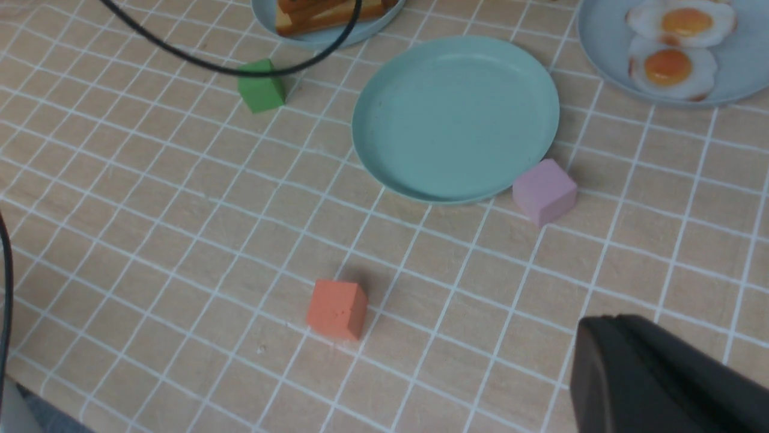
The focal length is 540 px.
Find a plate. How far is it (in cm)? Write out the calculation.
Pixel: (455, 115)
Endpoints: (352, 120), (558, 120)
Size in pixels = 558 − 352 = 206 px
Real size ≈ 18.8 cm
Distance = focal length × real size ÷ size in pixels = 540 × 18.8 ÷ 206 = 49.3 cm
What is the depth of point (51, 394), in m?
0.461
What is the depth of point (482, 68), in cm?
53.1
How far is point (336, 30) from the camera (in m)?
0.589
